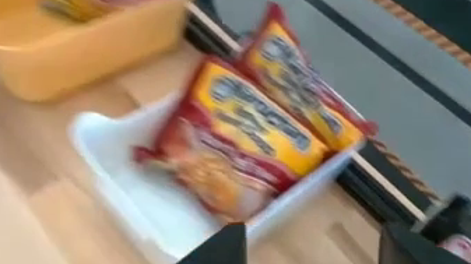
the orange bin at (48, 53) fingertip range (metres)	0.337
